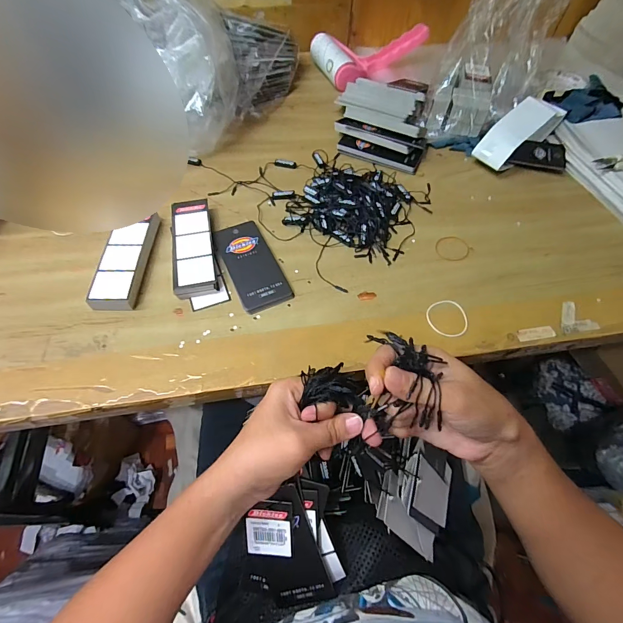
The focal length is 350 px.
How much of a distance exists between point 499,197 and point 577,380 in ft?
1.932

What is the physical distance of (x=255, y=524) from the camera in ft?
0.865

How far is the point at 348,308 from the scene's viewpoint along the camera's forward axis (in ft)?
1.116

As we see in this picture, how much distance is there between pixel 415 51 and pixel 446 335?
0.512 metres

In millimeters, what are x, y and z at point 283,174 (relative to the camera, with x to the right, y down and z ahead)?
(-36, -175, 442)

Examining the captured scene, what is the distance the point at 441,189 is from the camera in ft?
1.435

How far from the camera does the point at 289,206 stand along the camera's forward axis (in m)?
0.410

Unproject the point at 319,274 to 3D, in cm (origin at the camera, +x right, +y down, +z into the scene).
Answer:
(0.9, -3.9, 36.1)

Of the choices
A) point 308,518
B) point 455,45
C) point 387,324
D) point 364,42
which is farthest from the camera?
point 364,42

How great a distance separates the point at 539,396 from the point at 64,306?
91.2cm

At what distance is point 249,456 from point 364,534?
15.4 cm

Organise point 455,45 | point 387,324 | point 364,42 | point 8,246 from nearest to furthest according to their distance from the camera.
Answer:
point 387,324, point 8,246, point 455,45, point 364,42

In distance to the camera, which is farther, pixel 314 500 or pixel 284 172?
pixel 284 172

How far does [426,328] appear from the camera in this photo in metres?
0.332

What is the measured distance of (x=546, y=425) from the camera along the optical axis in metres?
0.765

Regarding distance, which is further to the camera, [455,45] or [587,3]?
[587,3]

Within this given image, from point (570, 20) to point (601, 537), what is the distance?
86.6cm

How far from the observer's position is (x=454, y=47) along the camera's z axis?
0.480m

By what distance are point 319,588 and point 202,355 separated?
21.1cm

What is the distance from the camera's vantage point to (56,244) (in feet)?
1.225

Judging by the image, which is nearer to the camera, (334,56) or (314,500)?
(314,500)

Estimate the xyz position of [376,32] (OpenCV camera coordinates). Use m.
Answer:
(0.116, -0.500, 0.618)

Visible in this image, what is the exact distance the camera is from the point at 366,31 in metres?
0.617
